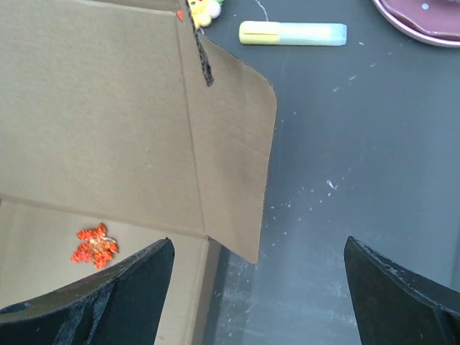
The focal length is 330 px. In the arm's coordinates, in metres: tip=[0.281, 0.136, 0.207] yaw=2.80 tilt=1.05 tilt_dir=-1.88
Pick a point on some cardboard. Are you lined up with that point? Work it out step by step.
Cardboard: at (137, 127)
Going straight down, the gripper lands at: (273, 254)
Gap right in the picture ≈ -0.082 m
Gap up in the picture ≈ 0.078 m
Picture right, in the arm's axes = (cos(yaw), sin(yaw)) = (cos(2.80), sin(2.80)) = (-0.942, 0.335)
Picture up, in the arm's axes = (-sin(yaw), cos(yaw)) = (-0.335, -0.942)
Move = gap right × picture right + gap up × picture up = -0.082 × (-0.942, 0.335) + 0.078 × (-0.335, -0.942) = (0.051, -0.101) m
Target = tip + move = (0.281, 0.136) + (0.051, -0.101) = (0.332, 0.035) m
Distance to move = √(0.051² + (-0.101)²) = 0.113 m
Lined up (within 0.02 m)? 0.113 ≥ 0.02, so no
